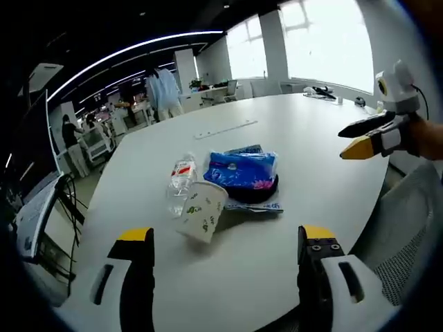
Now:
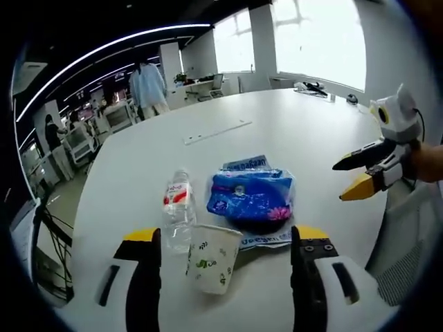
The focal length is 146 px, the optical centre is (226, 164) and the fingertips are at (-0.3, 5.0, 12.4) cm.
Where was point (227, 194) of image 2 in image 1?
[222, 169]
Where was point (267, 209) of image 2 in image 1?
[253, 181]
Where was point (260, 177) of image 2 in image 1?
[250, 156]
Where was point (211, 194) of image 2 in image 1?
[209, 168]
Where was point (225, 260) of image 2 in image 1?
[210, 208]
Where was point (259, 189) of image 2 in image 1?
[248, 165]
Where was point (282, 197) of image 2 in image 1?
[267, 172]
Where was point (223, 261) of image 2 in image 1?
[208, 208]
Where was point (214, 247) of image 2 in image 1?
[202, 197]
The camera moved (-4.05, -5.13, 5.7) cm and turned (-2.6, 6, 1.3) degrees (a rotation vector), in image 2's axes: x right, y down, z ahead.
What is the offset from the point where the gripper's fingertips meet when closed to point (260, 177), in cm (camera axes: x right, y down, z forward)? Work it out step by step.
Same point in image 1: (250, 156)
Lens distortion: small
With the camera's turn undone = (250, 156) rotated by (2.6, -6, -1.3) degrees = (234, 149)
Disparity in y = 149 - 177 = -28 px
Pixels from centre = 149 - 164 = -15 px
Depth = (focal length * move down - pixels from centre * move ahead) / disparity = (146 * (-5.13) - (-15) * 5.7) / (-28) = (-748.98 - (-85.5)) / (-28) = -663.48 / (-28) = 23.7 cm
Right of the camera: about 5.7 cm
Down from the camera: about 2.1 cm
From the fingertips = (right, down, depth) - fingertips = (5.7, 2.1, 23.7) - (-0.3, 5.0, 12.4) = (6.0, -2.9, 11.3) cm
Would the fingertips close on that exact spot? no
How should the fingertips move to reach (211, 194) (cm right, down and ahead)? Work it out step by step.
Same point in image 1: (209, 168)
Lens distortion: small
With the camera's turn undone = (209, 168) rotated by (2.6, -6, -1.3) degrees = (193, 162)
Disparity in y = 162 - 194 = -32 px
Pixels from centre = 162 - 164 = -2 px
Depth = (focal length * move down - pixels from centre * move ahead) / disparity = (146 * (-5.13) - (-2) * 5.7) / (-32) = (-748.98 - (-11.4)) / (-32) = -737.58 / (-32) = 23.0 cm
Right of the camera = (x - centre x) * depth / focal length = (211 - 226) * 23.0 / 146 = -2.4 cm
Down from the camera = (y - centre y) * depth / focal length = (194 - 164) * 23.0 / 146 = 4.7 cm
From the fingertips = (right, down, depth) - fingertips = (-2.4, 4.7, 23.0) - (-0.3, 5.0, 12.4) = (-2.1, -0.3, 10.6) cm
Would the fingertips close on that exact spot? no
